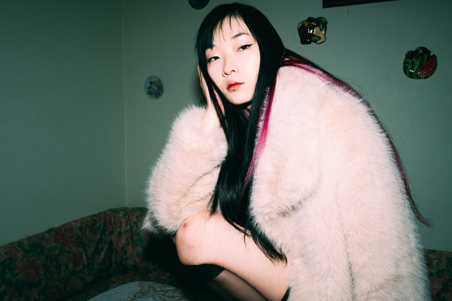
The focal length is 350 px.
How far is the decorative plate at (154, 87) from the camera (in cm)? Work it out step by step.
Opposite edges: (153, 75), (153, 99)
Real size ≈ 12.0 cm
Size in pixels = 99 - 75 = 24 px
Distance = focal length * real size / size in pixels = 350 * 12.0 / 24 = 175.0 cm
